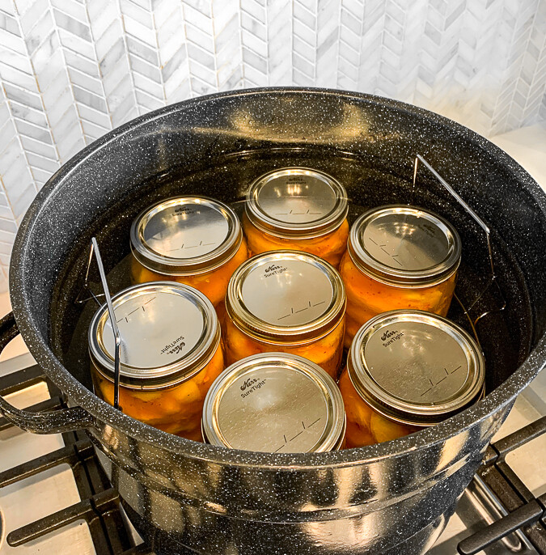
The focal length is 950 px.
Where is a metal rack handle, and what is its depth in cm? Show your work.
Location: (111, 316)
Edges: (93, 237), (119, 408)
Size in the image = sqrt((119 - 93)**2 + (408 - 237)**2) = 173 px
Real size ~ 11.4 cm
Depth = focal length * real size / size in the image = 950 * 11.4 / 173 = 62.6 cm
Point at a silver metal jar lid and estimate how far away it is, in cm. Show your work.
Location: (275, 406)
Edges: (204, 404), (343, 409)
Size in the image = sqrt((343 - 204)**2 + (409 - 404)**2) = 139 px
Real size ~ 9.1 cm
Depth = focal length * real size / size in the image = 950 * 9.1 / 139 = 62.2 cm
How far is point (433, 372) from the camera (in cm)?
63.9
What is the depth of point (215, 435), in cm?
60.1
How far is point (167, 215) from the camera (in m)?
0.748
